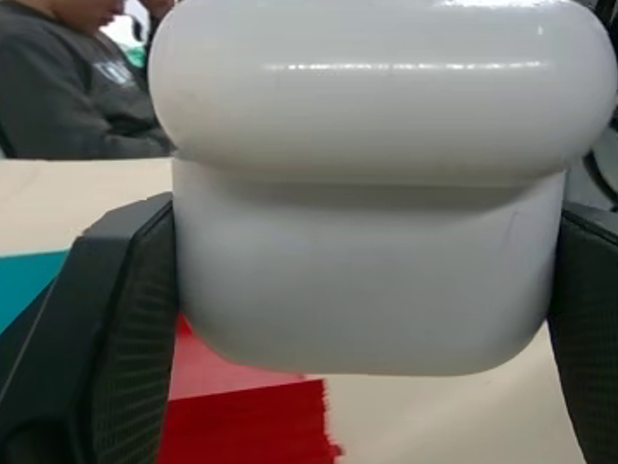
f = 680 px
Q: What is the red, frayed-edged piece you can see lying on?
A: A pale, cream-coloured surface
Q: Which is the more faraway one, the person @ <80, 52> or the surface at <366, 35>? Answer in a sentence.
A: The person @ <80, 52> is further.
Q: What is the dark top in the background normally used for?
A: Clothing the upper body
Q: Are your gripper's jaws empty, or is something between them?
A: They are not empty; a smooth, rounded white object is between them.
Q: Estimate the distance that separates the person @ <80, 52> and the surface at <420, 245>. [metres] Tell me briefly.
A: About 1.002 m, straight-line.
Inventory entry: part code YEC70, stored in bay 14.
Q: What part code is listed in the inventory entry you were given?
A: The part code listed is YEC70.
